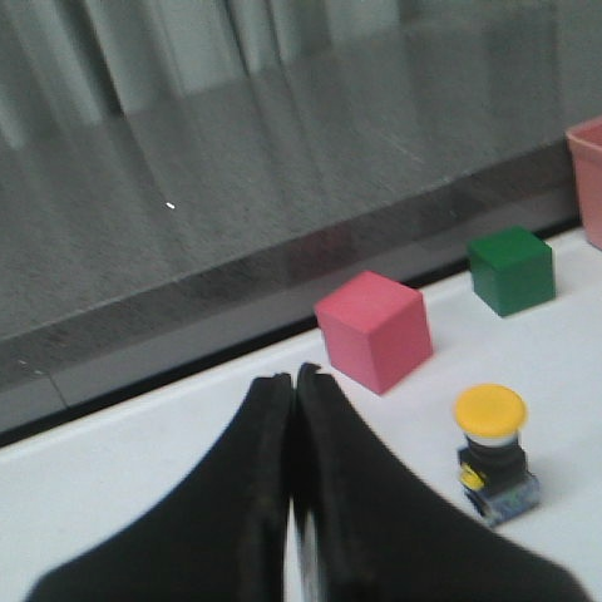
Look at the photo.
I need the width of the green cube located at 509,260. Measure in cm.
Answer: 7
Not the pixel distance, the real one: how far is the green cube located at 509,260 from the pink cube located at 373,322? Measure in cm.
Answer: 13
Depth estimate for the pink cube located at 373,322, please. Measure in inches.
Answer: 18
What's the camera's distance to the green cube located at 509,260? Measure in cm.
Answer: 49
